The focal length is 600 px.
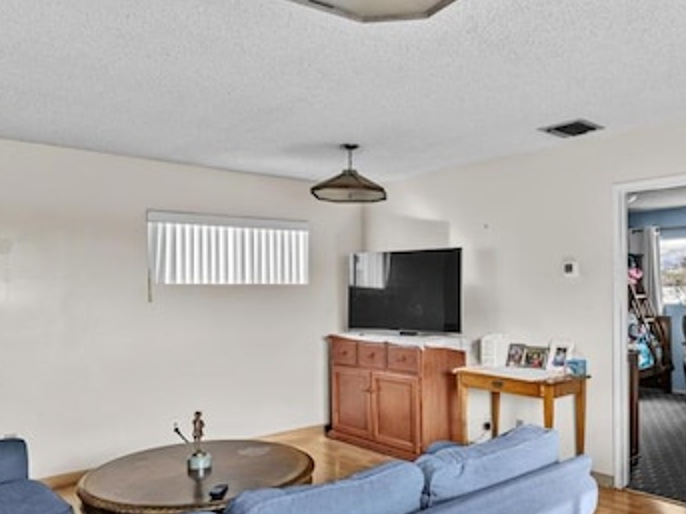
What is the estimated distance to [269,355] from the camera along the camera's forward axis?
18.0ft

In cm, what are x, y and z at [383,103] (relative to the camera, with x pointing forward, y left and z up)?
(339, -24, 86)

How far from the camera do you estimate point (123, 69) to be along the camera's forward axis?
2955 millimetres

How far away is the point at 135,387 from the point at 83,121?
2.03 m

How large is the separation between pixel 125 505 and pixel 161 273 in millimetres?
2636

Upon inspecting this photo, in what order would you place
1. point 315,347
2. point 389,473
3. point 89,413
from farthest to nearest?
point 315,347, point 89,413, point 389,473

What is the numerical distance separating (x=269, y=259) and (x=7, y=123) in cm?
227

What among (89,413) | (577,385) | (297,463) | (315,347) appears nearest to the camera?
(297,463)

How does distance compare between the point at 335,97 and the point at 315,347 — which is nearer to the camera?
the point at 335,97

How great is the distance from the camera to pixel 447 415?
15.4 feet

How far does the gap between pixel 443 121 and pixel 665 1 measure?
1.70 metres

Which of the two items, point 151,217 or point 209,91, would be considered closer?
point 209,91

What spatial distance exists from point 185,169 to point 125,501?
10.2 feet

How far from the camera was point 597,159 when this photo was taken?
4018 mm

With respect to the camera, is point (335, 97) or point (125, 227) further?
point (125, 227)

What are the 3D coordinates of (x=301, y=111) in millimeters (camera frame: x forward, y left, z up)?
(3562, 226, 839)

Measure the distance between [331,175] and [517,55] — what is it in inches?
115

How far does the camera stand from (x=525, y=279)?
4.45m

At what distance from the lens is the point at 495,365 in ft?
14.6

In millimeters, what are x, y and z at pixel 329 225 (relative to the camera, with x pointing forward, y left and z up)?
(5939, 112, 304)

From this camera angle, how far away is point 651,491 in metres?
3.74

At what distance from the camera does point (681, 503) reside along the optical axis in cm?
347

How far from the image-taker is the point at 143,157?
4.85 m
